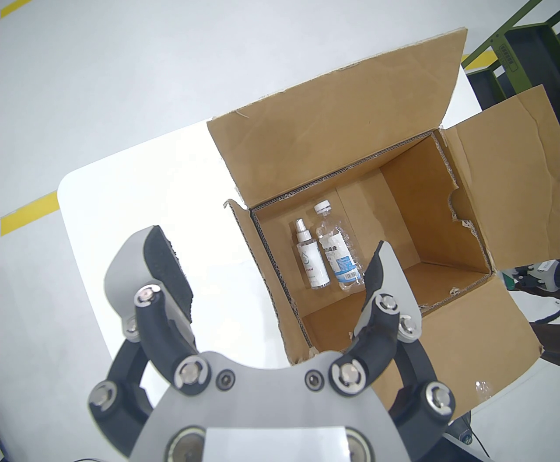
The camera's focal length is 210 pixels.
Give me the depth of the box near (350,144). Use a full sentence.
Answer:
From the lens, the box near (350,144) is about 259 millimeters away.
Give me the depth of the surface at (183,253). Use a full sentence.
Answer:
From the lens, the surface at (183,253) is about 434 millimeters away.
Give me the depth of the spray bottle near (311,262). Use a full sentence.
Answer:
From the lens, the spray bottle near (311,262) is about 401 millimeters away.
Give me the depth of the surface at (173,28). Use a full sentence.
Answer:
From the lens, the surface at (173,28) is about 1076 millimeters away.
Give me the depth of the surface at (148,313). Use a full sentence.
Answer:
From the lens, the surface at (148,313) is about 75 millimeters away.
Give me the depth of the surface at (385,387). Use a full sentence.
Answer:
From the lens, the surface at (385,387) is about 249 millimeters away.
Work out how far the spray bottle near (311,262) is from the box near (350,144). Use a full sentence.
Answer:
The direct distance between the spray bottle near (311,262) and the box near (350,144) works out to 220 millimeters.
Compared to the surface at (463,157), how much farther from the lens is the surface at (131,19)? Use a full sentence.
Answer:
The range offset of the surface at (131,19) beyond the surface at (463,157) is 783 millimeters.
